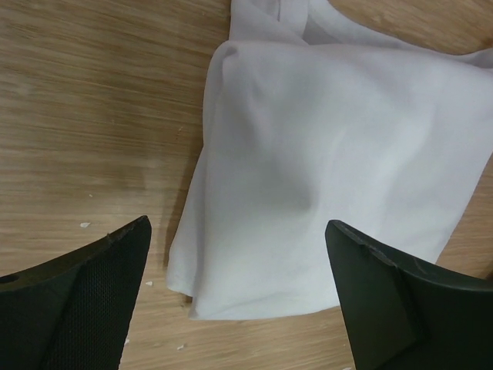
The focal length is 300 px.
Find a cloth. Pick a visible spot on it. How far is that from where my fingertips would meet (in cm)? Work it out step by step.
Where the fingertips would meet: pixel (240, 223), depth: about 14.9 cm
Cloth: pixel (337, 119), depth: about 14.8 cm
Ahead = object depth - fingertip depth = 14.8 - 14.9 = -0.1 cm
Right of the fingertips: about 4.8 cm
Down from the fingertips: about -5.1 cm
Distance = sqrt(ahead^2 + right^2 + down^2) = sqrt((-0.1)^2 + 4.8^2 + (-5.1)^2) = 7.0 cm
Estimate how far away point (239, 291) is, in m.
0.17
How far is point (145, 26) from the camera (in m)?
0.13
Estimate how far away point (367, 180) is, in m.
0.18
